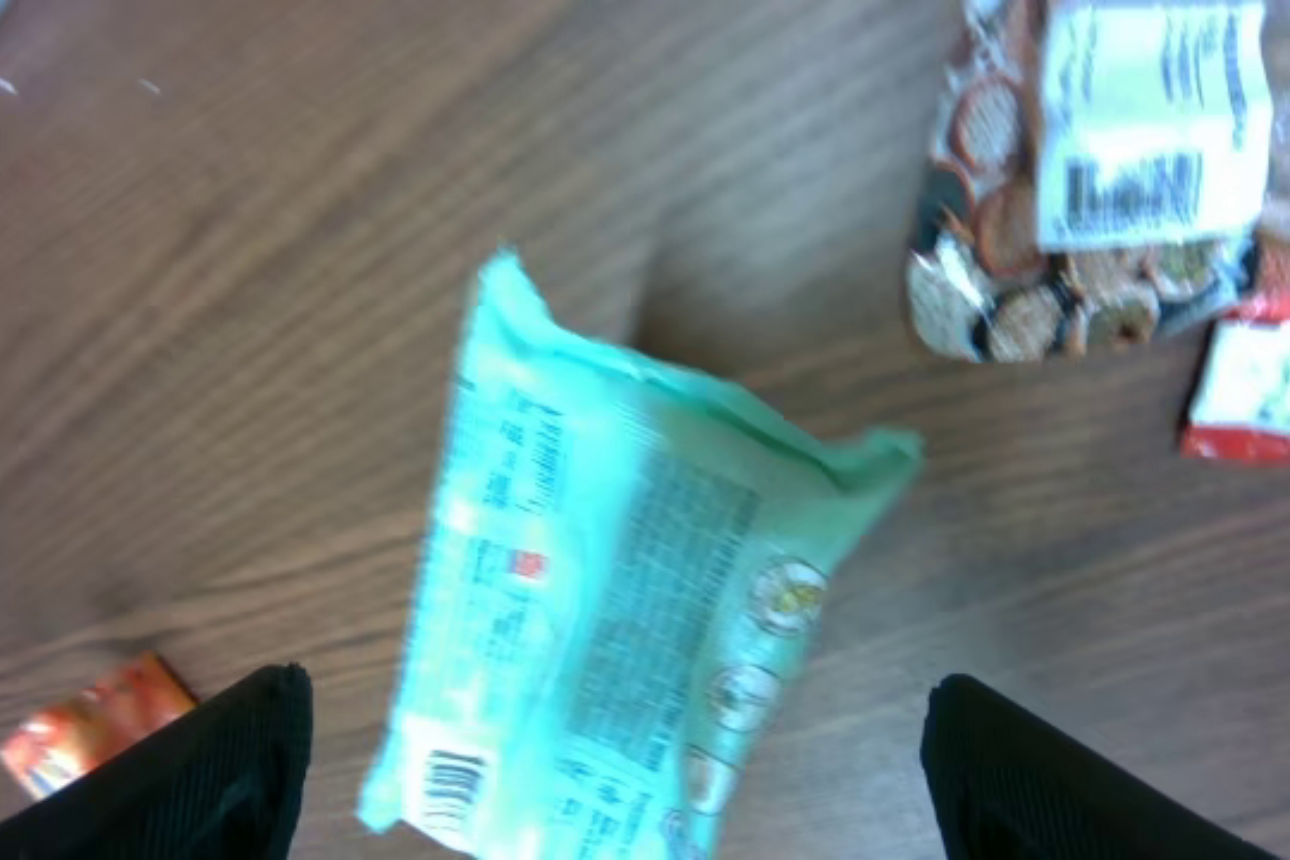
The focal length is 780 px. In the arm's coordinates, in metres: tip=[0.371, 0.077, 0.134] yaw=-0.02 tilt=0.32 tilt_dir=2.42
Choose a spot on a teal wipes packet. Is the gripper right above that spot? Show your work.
Teal wipes packet: at (648, 521)
Going straight down, the gripper lands at: (680, 582)
Offset right in the picture ~ -0.006 m
Offset up in the picture ~ 0.010 m
Picture right, in the arm's axes = (cos(yaw), sin(yaw)) = (cos(-0.02), sin(-0.02)) = (1.000, -0.020)
Picture up, in the arm's axes = (-sin(yaw), cos(yaw)) = (0.020, 1.000)
Move = offset right * picture right + offset up * picture up = -0.006 * (1.000, -0.020) + 0.010 * (0.020, 1.000) = (-0.006, 0.010) m
Target = tip + move = (0.371, 0.077) + (-0.006, 0.010) = (0.365, 0.087) m
Length of the move = sqrt((-0.006)**2 + 0.010**2) = 0.012 m
Lined up (within 0.02 m)? 0.012 < 0.02, so yes
